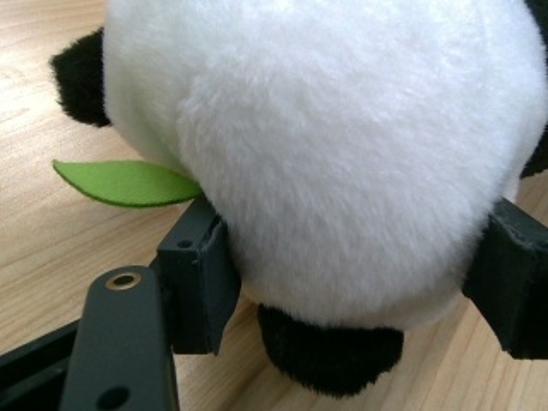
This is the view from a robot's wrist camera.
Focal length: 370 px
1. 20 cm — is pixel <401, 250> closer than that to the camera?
Yes
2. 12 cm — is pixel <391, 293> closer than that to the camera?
Yes
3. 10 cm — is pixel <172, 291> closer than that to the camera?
Yes
